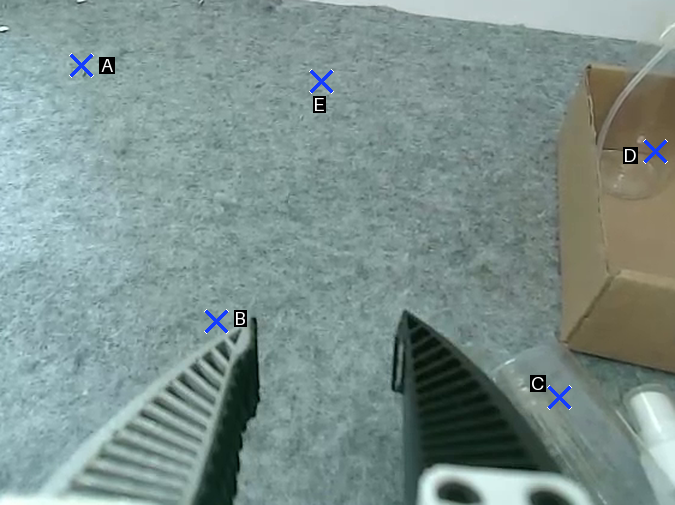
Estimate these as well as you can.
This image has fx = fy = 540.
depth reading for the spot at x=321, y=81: 391 millimetres
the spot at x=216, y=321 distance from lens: 263 millimetres
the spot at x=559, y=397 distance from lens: 244 millimetres
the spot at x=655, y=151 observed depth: 324 millimetres
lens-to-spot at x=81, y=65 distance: 397 millimetres
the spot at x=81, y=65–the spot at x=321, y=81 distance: 179 millimetres
